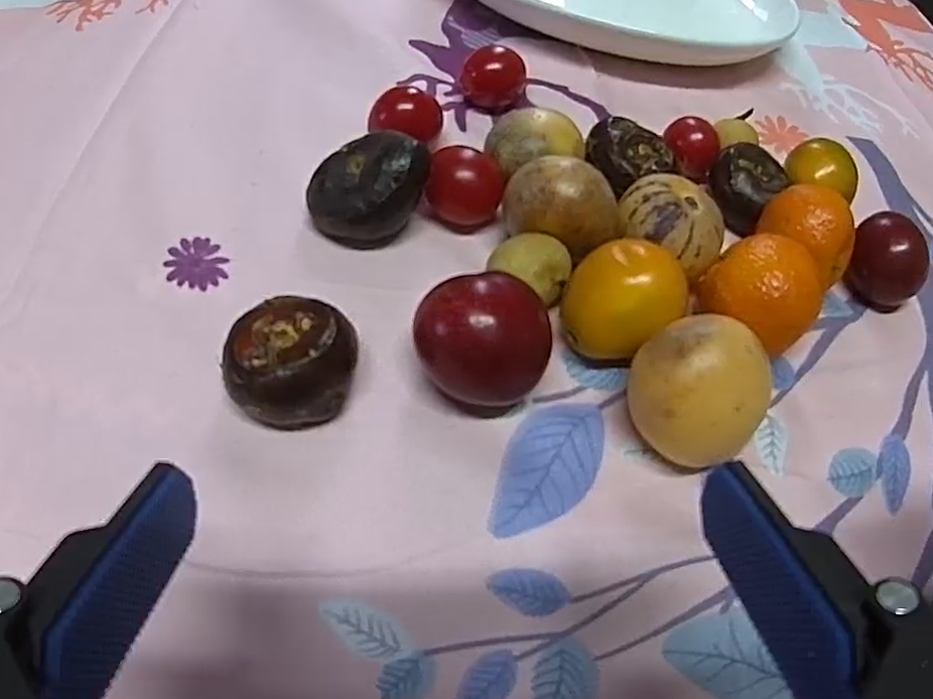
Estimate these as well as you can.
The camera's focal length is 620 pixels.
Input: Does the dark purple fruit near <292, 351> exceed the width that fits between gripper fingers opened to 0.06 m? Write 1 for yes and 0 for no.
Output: 0
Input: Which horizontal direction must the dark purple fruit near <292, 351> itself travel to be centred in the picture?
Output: Right.
